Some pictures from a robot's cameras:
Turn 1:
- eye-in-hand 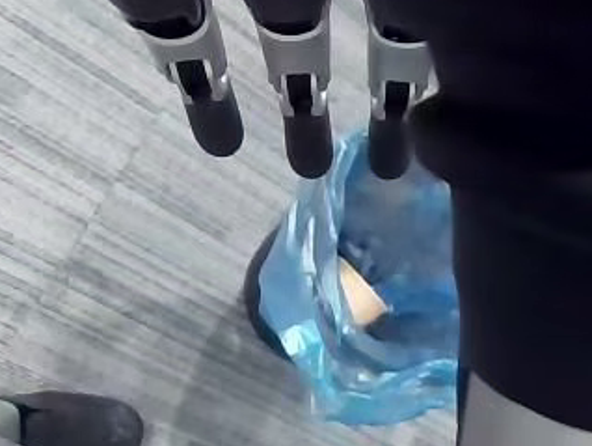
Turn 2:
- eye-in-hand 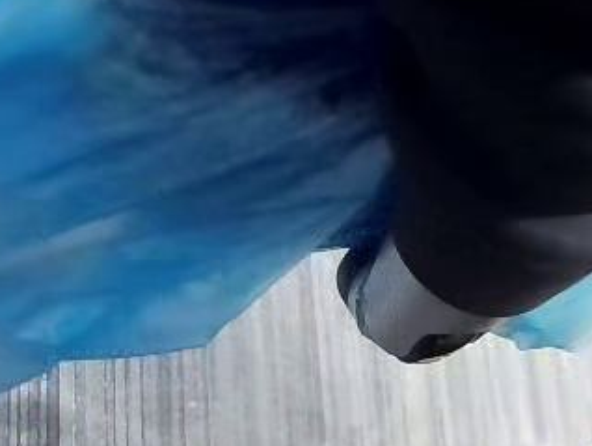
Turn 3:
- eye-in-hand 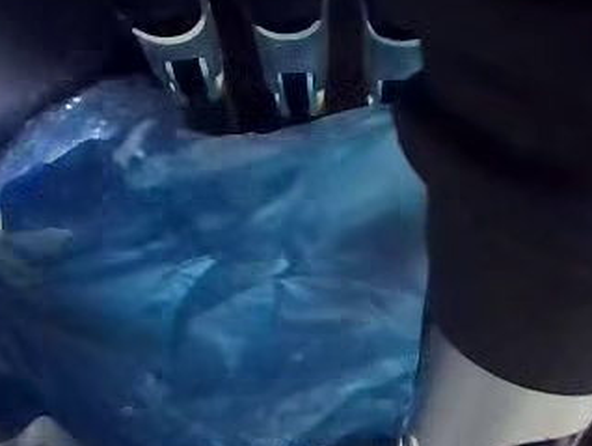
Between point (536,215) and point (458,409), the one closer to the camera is point (536,215).
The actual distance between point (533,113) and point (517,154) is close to 9 millimeters.
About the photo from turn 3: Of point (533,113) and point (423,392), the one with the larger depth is point (423,392).
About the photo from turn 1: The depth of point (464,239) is 57 millimeters.
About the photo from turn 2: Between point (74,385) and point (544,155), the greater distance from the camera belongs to point (74,385).
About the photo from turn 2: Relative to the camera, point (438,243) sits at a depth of 96 millimeters.
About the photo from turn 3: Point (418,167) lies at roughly 103 millimeters from the camera.
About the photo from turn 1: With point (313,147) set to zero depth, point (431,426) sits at 468 millimeters.
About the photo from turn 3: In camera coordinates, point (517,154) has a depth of 92 millimeters.
